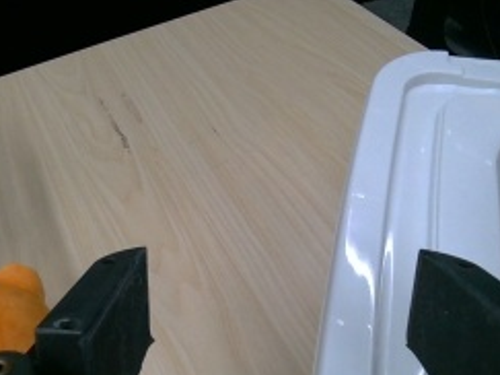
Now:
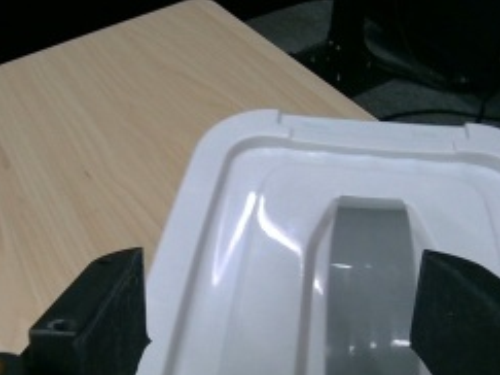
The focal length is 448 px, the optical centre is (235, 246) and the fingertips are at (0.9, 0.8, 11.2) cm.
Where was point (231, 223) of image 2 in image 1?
[413, 145]
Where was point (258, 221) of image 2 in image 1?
[438, 144]
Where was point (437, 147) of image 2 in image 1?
out of view
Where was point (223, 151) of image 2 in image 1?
[400, 84]
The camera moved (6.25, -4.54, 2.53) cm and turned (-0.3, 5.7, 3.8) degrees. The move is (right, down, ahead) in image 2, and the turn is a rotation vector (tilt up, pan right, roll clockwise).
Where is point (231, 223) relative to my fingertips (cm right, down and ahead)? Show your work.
Match in image 1: (413, 145)
Lens distortion: small
With the camera's turn undone = (413, 145) rotated by (0.3, -5.7, -3.8) degrees = (357, 136)
Parallax in x = 357 - 231 = 126 px
Pixels from centre = 357 - 235 = 122 px
Depth = (focal length * move right - pixels from centre * move ahead) / parallax = (448 * 6.25 - 122 * 2.53) / 126 = (2800 - 308.66) / 126 = 2491.34 / 126 = 19.8 cm
Right of the camera = (x - centre x) * depth / focal length = (231 - 235) * 19.8 / 448 = -0.2 cm
Down from the camera = (y - centre y) * depth / focal length = (223 - 246) * 19.8 / 448 = -1.0 cm
Offset = (right, down, depth) - fingertips = (-0.2, -1.0, 19.8) - (0.9, 0.8, 11.2) = (-1.1, -1.8, 8.6) cm
Between the fingers? no
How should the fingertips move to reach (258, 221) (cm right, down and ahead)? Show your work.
Match in image 1: (438, 144)
Lens distortion: small
With the camera's turn undone = (438, 144) rotated by (0.3, -5.7, -3.8) degrees = (380, 134)
Parallax in x = 380 - 258 = 122 px
Pixels from centre = 380 - 235 = 145 px
Depth = (focal length * move right - pixels from centre * move ahead) / parallax = (448 * 6.25 - 145 * 2.53) / 122 = (2800 - 366.85) / 122 = 2433.15 / 122 = 19.9 cm
Right of the camera = (x - centre x) * depth / focal length = (258 - 235) * 19.9 / 448 = 1.0 cm
Down from the camera = (y - centre y) * depth / focal length = (221 - 246) * 19.9 / 448 = -1.1 cm
Offset = (right, down, depth) - fingertips = (1.0, -1.1, 19.9) - (0.9, 0.8, 11.2) = (0.1, -1.9, 8.7) cm
Between the fingers? no
